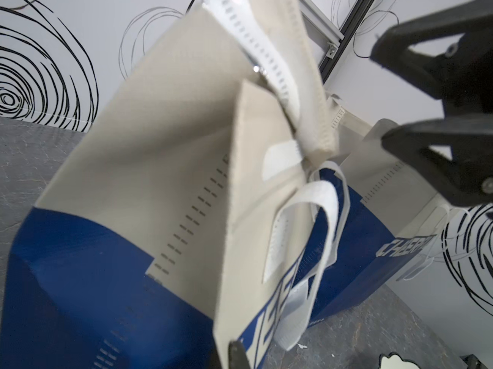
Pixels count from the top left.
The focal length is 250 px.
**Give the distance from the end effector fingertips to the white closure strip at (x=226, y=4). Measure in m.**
0.106

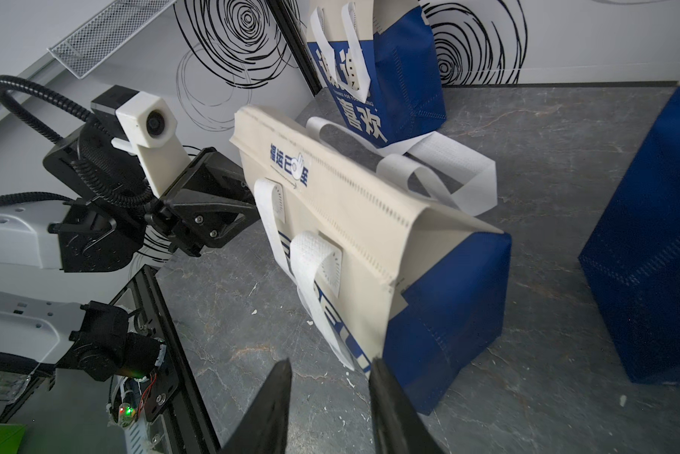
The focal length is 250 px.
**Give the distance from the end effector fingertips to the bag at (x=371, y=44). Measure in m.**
0.378

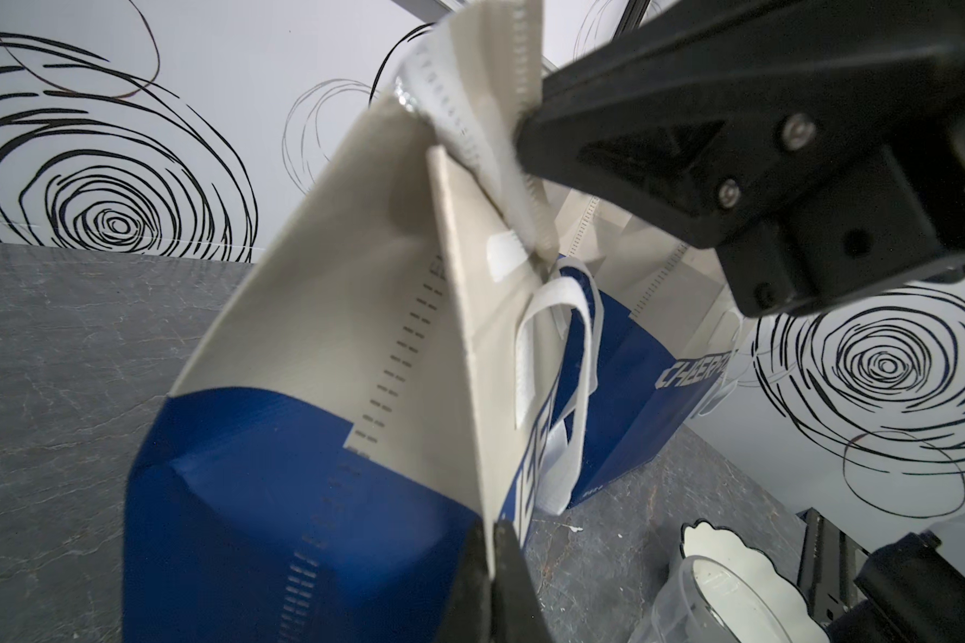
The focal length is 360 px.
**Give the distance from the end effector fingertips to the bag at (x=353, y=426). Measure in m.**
0.045

